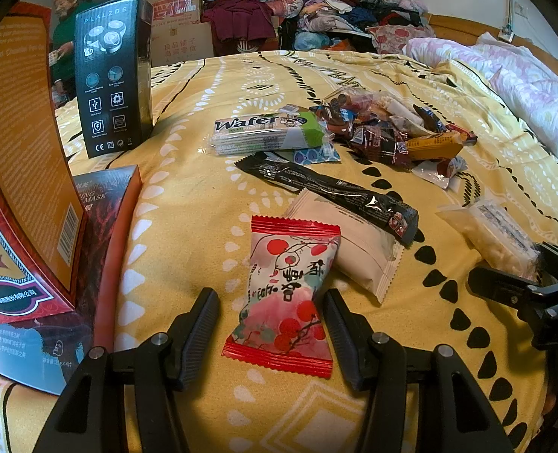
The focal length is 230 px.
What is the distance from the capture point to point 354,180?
0.177 m

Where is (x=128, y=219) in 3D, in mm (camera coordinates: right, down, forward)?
(-101, -5, 132)

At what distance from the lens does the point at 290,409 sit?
0.067 metres

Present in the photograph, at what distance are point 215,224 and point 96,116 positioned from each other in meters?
0.199

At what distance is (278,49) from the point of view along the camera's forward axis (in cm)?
121.5

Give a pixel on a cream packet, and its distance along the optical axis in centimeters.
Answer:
[353, 244], 11.9 centimeters

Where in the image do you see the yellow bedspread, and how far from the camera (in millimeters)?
(206,410), 64 millimeters

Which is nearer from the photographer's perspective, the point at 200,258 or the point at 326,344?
the point at 326,344

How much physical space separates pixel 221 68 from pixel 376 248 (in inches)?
25.58

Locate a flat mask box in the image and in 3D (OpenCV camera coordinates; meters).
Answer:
(97,230), at (-0.111, 0.001, 0.109)

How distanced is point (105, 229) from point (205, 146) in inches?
4.75

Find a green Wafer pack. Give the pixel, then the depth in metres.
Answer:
[266,130], 0.180 metres

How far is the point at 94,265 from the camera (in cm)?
9.3

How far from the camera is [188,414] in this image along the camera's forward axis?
0.206 ft

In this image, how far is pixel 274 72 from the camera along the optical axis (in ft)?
1.592

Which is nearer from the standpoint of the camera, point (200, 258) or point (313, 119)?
point (200, 258)

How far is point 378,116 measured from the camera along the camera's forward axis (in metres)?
0.266

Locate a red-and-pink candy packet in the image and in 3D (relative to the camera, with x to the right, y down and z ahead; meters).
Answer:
(284,297), at (0.003, 0.030, 0.095)

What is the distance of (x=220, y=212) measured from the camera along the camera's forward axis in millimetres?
141

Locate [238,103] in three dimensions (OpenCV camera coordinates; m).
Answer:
(-0.053, -0.167, 0.278)

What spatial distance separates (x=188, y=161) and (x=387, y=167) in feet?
0.586

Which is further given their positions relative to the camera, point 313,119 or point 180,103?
point 180,103

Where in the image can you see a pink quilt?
[518,79]
